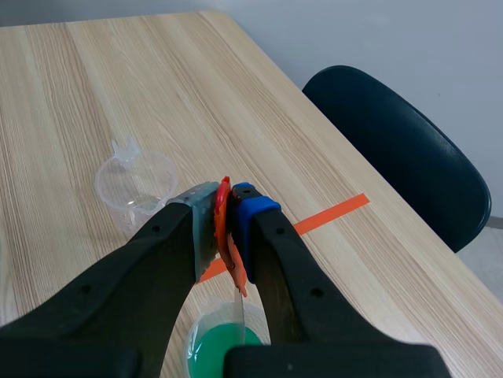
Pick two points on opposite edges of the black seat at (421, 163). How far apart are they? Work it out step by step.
True size ~ 40.8 cm
Endpoints: (330, 67), (482, 228)
Size in the image = sqrt((482 - 330)**2 + (228 - 67)**2) = 221 px
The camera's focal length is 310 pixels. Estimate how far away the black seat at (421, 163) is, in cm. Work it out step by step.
Distance = focal length * true size / size in the image = 310 * 40.8 / 221 = 57.2 cm
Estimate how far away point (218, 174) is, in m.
0.496
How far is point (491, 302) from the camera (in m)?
0.440
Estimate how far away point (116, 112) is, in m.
0.539
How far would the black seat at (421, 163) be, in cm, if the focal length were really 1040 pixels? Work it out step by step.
Distance = focal length * true size / size in the image = 1040 * 40.8 / 221 = 192.0 cm
